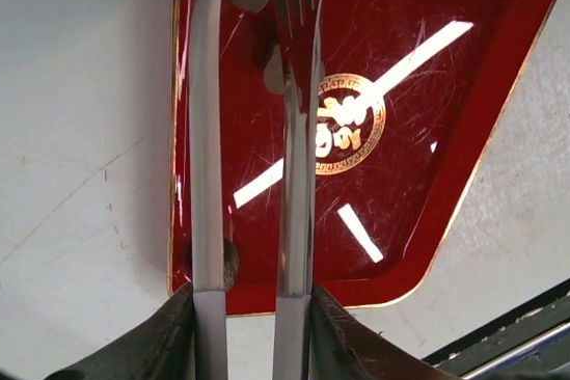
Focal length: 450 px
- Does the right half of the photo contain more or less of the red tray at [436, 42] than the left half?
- more
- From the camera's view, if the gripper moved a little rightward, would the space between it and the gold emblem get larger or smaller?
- smaller
